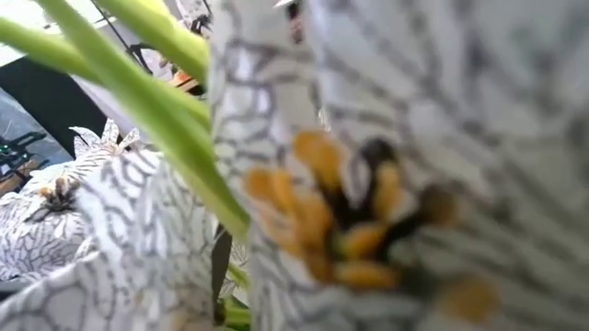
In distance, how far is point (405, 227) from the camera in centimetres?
5.3

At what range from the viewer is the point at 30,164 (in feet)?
9.219

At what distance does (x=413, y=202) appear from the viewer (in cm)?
5.1
